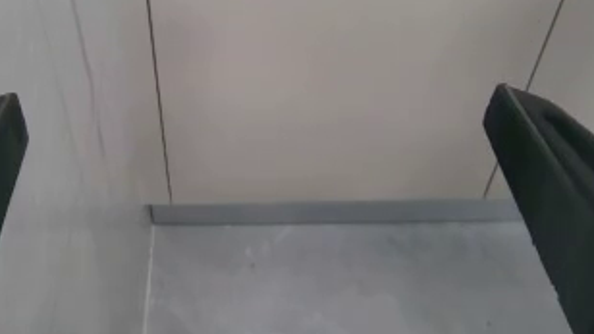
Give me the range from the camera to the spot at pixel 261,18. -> approximately 24.8 inches
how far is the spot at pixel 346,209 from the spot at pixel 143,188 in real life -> approximately 11.5 inches
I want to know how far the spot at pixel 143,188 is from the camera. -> approximately 31.0 inches
